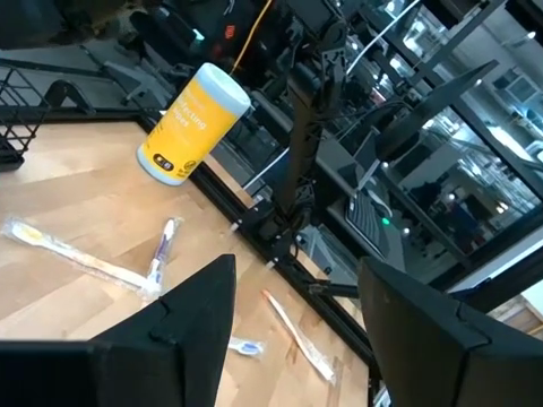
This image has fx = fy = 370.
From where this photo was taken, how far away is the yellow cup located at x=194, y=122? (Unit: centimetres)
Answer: I'd say 62.2 cm.
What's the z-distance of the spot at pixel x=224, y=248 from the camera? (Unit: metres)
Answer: 0.681 m.
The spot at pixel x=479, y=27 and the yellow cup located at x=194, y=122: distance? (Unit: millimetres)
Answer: It's about 3606 mm.
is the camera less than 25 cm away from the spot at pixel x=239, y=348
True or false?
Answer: False.
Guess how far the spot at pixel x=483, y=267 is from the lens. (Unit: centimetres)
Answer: Roughly 338.0 cm from the viewpoint.
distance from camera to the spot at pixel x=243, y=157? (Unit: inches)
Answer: 145.6 in.
